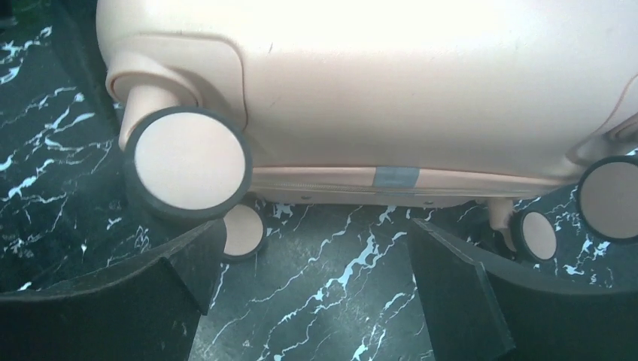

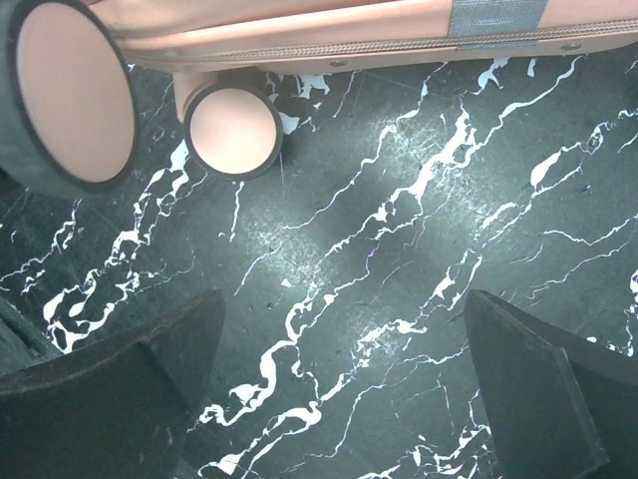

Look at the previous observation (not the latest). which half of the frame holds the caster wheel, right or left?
right
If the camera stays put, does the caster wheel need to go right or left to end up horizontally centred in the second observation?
right
